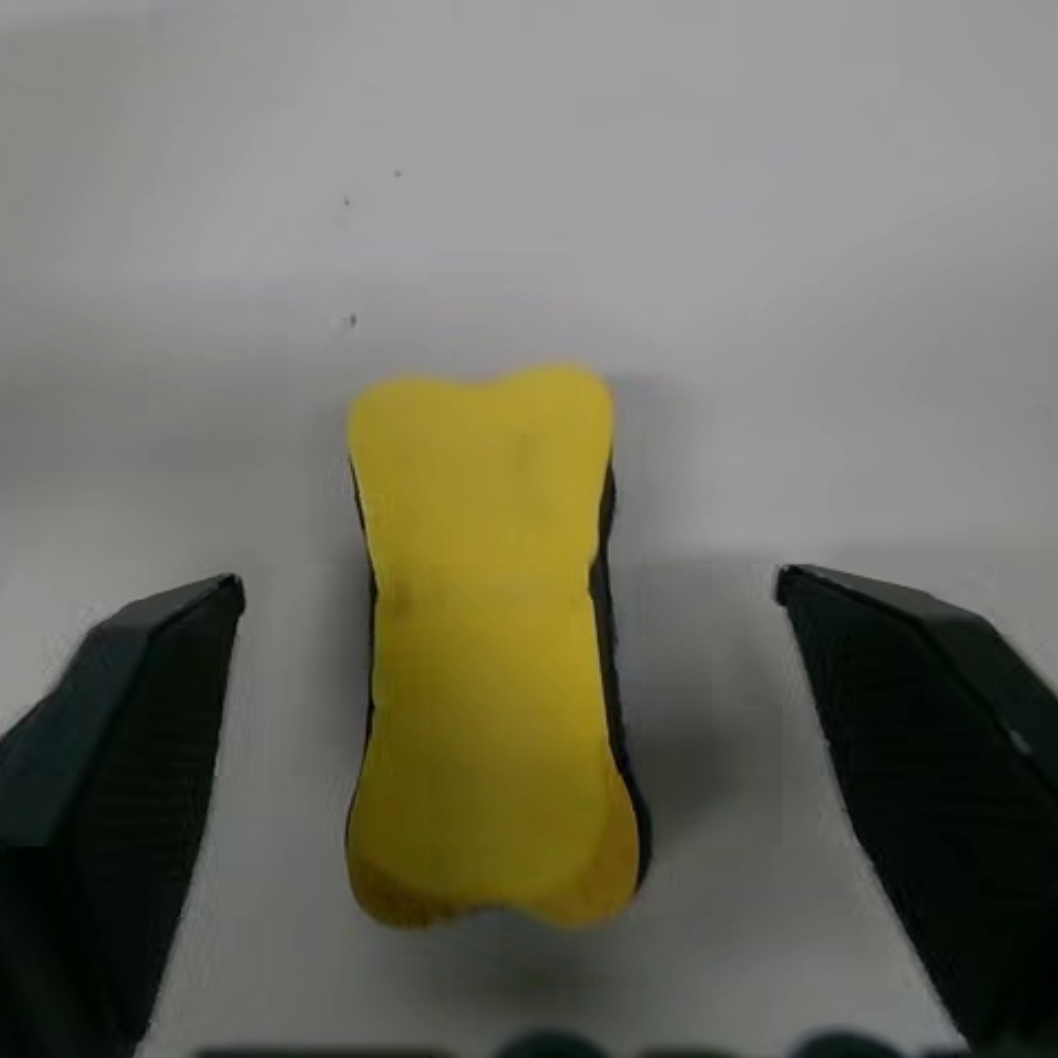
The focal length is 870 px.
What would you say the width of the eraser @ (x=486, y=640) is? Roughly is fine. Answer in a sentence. It's about 28 mm across.
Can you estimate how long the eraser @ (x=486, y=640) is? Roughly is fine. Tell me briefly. About 65 mm, I think.
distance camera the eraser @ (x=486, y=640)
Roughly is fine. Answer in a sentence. It's about 102 mm away.
